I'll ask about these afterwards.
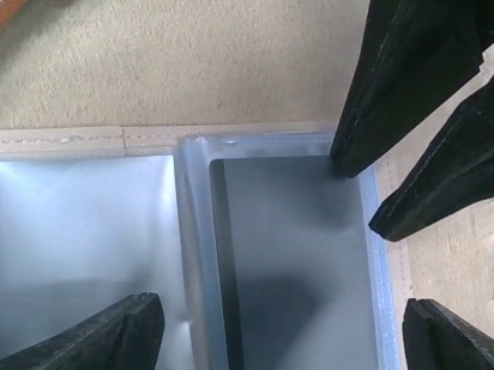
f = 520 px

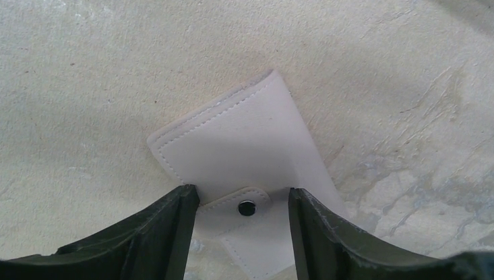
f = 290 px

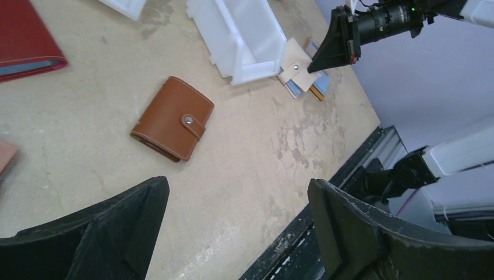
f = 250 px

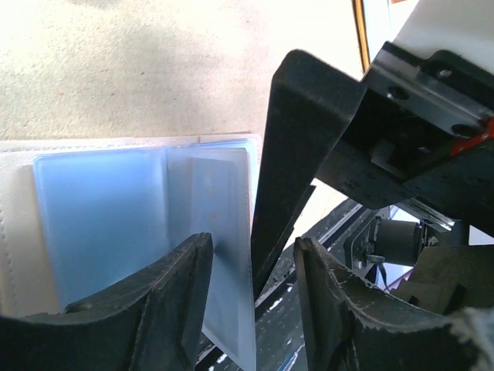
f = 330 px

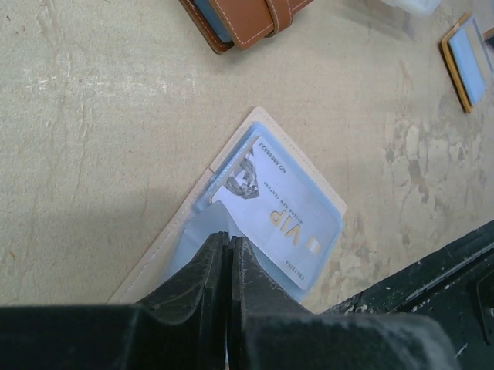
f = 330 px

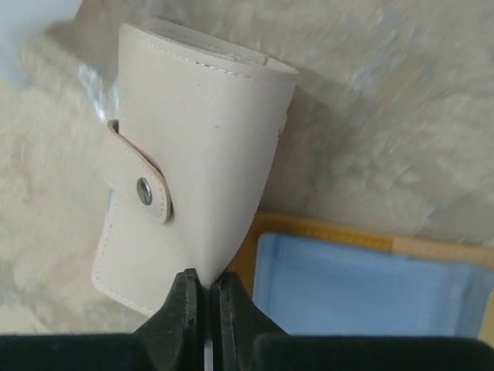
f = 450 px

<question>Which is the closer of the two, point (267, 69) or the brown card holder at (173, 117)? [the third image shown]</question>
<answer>The brown card holder at (173, 117)</answer>
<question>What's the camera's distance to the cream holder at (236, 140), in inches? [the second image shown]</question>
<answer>6 in</answer>
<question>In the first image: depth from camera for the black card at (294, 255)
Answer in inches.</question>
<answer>6 in</answer>
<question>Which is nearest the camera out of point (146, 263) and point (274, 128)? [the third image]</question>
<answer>Point (146, 263)</answer>
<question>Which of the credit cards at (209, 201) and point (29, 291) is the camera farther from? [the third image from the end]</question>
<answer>The credit cards at (209, 201)</answer>
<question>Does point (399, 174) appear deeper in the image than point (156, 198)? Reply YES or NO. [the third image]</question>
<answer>YES</answer>
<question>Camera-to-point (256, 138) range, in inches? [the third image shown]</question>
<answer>17 in</answer>
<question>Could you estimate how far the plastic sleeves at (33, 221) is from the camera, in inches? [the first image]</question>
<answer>6 in</answer>
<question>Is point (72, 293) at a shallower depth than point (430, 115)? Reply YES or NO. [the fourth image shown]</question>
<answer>NO</answer>
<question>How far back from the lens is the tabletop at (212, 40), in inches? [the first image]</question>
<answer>7 in</answer>
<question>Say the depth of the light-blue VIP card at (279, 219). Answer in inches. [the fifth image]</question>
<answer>8 in</answer>
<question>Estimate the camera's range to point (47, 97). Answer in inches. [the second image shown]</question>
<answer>6 in</answer>
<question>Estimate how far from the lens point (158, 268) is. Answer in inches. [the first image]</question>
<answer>6 in</answer>
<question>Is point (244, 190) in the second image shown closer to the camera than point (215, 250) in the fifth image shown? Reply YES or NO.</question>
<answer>NO</answer>
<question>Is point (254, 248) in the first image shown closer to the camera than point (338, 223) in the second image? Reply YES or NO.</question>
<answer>NO</answer>
